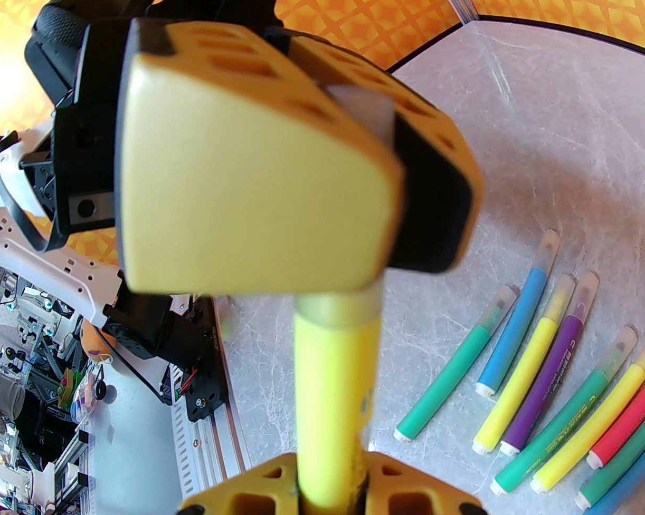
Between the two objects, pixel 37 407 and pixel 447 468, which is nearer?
pixel 447 468

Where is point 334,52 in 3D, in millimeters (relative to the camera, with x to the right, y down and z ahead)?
(3, -54, 81)

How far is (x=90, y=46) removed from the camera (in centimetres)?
6.4

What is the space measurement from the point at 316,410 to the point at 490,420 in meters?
0.185

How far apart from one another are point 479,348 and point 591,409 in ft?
0.317

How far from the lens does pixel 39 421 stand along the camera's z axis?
1653mm

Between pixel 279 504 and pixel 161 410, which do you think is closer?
pixel 279 504

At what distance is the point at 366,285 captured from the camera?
0.147 ft

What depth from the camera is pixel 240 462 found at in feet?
0.971

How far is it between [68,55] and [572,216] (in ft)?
1.157

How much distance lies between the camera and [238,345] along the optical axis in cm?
40.0

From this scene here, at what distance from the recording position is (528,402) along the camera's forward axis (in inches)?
6.94

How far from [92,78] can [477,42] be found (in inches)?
25.02

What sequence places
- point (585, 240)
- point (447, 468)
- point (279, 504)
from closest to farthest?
point (279, 504) → point (447, 468) → point (585, 240)

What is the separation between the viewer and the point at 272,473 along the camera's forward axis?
7.1 cm

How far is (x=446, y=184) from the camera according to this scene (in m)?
0.051

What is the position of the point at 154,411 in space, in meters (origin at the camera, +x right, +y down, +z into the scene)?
(-0.245, 0.221, 0.435)

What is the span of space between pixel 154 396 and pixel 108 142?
1.589 feet

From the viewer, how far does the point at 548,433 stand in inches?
6.13

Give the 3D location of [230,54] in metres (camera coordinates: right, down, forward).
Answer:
(-0.015, -0.033, 0.048)

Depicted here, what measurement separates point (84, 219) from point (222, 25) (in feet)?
0.243

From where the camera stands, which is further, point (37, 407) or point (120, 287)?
point (37, 407)

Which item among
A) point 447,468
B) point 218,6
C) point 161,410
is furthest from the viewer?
point 161,410
